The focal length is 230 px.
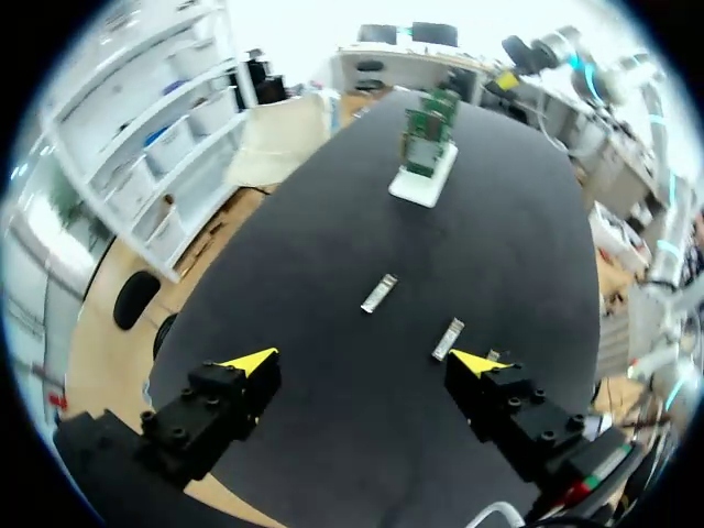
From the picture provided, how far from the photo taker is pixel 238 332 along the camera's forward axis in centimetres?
28.1

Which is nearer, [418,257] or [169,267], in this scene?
[418,257]

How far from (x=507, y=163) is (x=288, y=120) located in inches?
45.09

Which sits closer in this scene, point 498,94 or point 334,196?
point 334,196

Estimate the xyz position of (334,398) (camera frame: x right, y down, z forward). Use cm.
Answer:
(-3.2, 15.1, 23.8)

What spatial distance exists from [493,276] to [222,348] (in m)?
0.41

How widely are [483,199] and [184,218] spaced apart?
1.71 metres

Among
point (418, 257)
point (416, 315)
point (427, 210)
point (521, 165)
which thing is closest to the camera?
point (416, 315)

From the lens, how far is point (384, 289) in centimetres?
30.1

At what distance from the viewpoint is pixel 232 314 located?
29.5 centimetres

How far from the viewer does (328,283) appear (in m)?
0.31

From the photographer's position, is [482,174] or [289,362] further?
[482,174]

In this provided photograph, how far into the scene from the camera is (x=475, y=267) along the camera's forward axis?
31.3 cm

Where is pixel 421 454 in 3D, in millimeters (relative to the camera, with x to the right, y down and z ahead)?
(68, 214, 196)

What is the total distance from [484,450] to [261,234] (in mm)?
461

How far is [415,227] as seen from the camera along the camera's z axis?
13.94 inches

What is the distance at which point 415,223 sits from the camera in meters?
0.36

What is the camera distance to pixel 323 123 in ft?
3.46

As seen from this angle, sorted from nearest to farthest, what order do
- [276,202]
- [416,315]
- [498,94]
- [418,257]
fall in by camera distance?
[416,315]
[418,257]
[276,202]
[498,94]

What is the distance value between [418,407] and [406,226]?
0.26m

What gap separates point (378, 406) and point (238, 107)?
5.980 ft

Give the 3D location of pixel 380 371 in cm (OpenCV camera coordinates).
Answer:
(2.1, 12.0, 25.3)

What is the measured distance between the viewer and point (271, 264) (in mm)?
334
